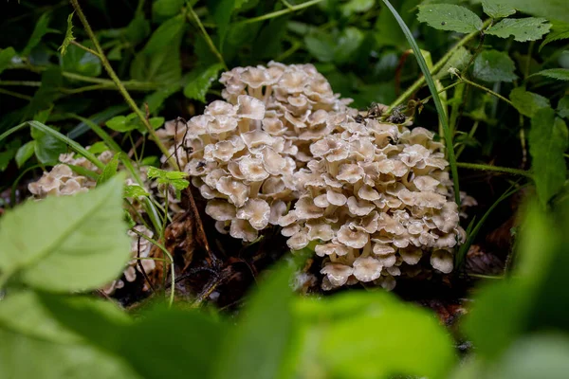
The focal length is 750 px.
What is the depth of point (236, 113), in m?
0.75
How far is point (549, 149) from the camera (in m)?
0.53
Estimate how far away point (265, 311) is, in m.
0.38
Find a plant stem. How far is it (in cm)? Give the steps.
Position in the image: (83, 78)
Edges: (8, 68), (159, 87)
Size in the image = sqrt((159 - 8)^2 + (87 - 68)^2) = 152 px
Physical size ≈ 18.7 cm
Depth = focal length * physical size / size in the image = 750 * 18.7 / 152 = 92.3 cm
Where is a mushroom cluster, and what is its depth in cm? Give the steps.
Position in the image: (321, 175)
Edges: (173, 121), (460, 241)
Size in the image = sqrt((460 - 173)^2 + (241 - 121)^2) = 311 px
Physical size ≈ 29.6 cm
Depth = focal length * physical size / size in the image = 750 * 29.6 / 311 = 71.4 cm
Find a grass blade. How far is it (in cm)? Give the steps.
Position in the image: (480, 224)
Edges: (454, 264), (515, 183)
Size in the image = sqrt((515 - 454)^2 + (264 - 183)^2) = 101 px
Physical size ≈ 9.6 cm
Depth = focal length * physical size / size in the image = 750 * 9.6 / 101 = 71.3 cm
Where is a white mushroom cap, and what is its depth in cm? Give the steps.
Position in the image: (255, 213)
Edges: (242, 207), (267, 220)
Size in the image = sqrt((267 - 242)^2 + (220 - 207)^2) = 28 px
Physical size ≈ 2.7 cm
Depth = focal length * physical size / size in the image = 750 * 2.7 / 28 = 72.3 cm
